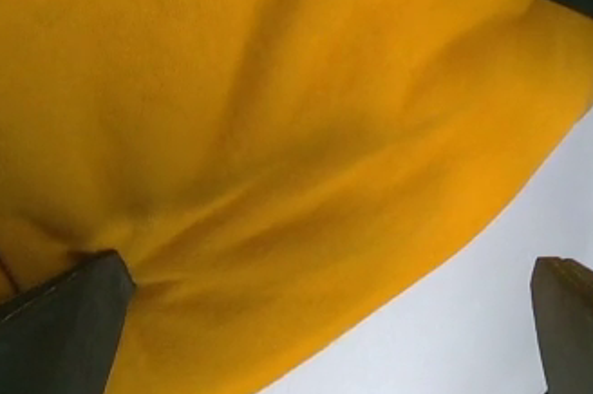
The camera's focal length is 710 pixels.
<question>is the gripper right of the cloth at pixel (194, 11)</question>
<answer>Yes</answer>
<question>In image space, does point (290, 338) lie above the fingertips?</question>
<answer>No</answer>
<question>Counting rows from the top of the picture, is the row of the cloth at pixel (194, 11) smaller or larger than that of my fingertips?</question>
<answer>Smaller</answer>
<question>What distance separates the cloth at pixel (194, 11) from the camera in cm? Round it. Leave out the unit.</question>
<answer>13</answer>
